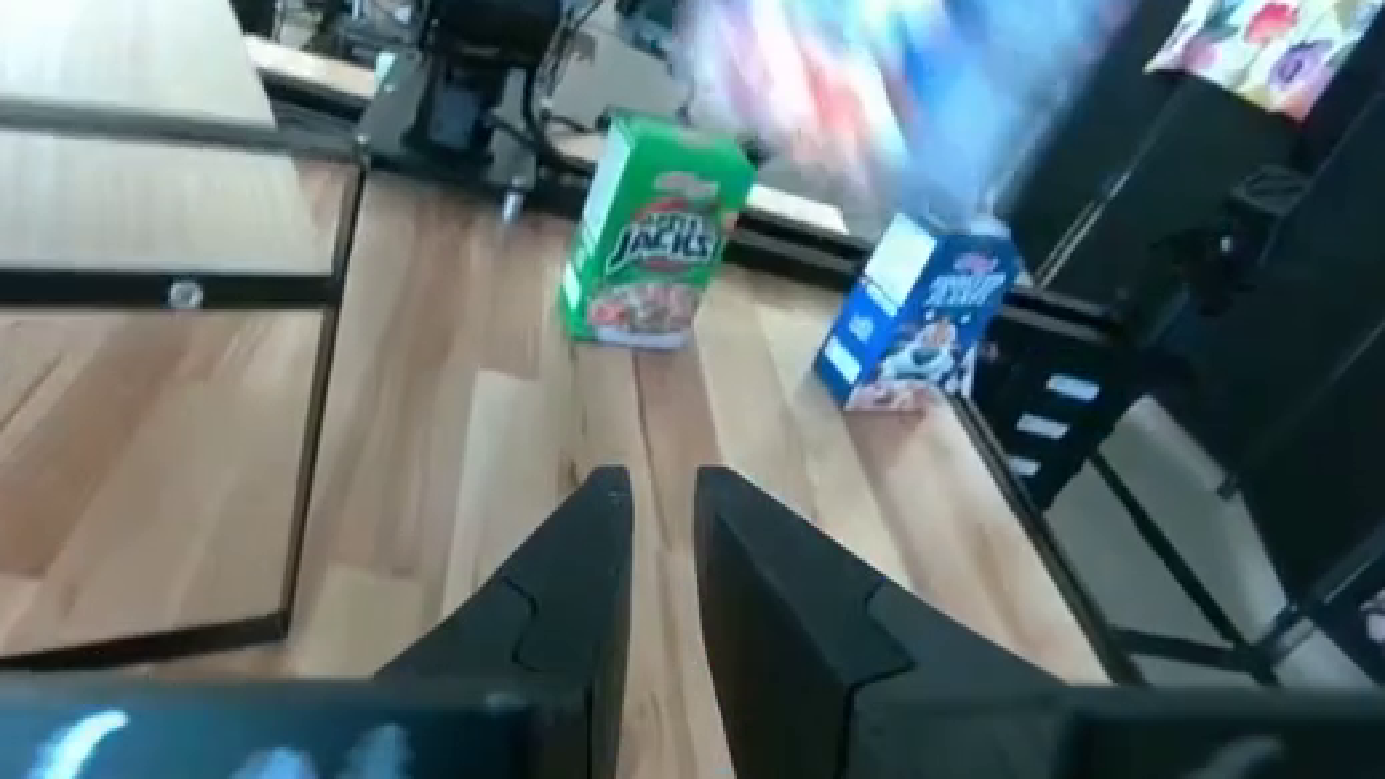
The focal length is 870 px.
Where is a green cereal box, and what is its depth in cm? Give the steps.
Pixel: (673, 177)
Edge pixels: (621, 343), (689, 129)
Span in pixels = √((689 - 621)² + (343 - 129)²) = 225 px
Actual span ≈ 12.8 cm
Distance from the camera = focal length · actual span / span in pixels = 870 · 12.8 / 225 = 49.5 cm
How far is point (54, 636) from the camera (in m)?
0.271
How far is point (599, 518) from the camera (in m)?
0.087
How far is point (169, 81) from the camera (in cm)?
27.2
